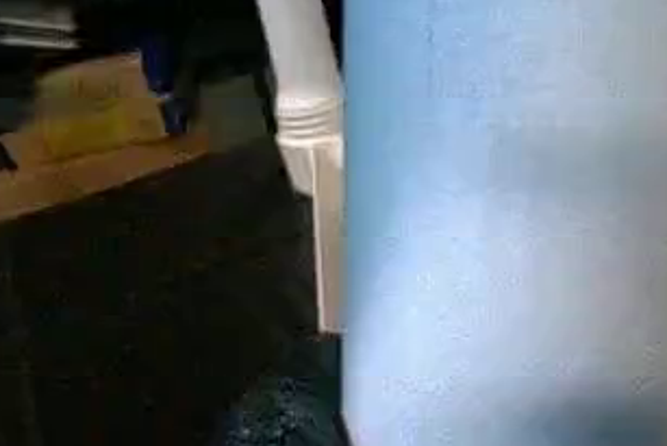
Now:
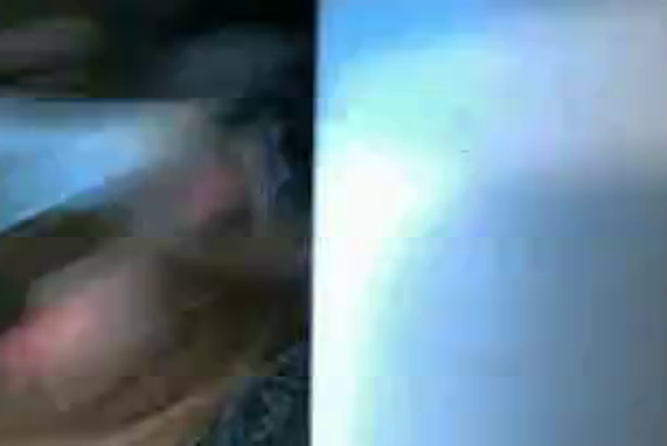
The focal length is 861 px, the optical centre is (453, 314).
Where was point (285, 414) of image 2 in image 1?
on the gripper
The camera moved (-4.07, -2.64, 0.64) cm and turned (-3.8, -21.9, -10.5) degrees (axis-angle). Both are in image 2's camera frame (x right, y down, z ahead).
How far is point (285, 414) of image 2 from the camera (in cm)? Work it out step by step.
In image 1: it moves with the camera, so can't triangulate
Estimated depth ≈ 8.0 cm
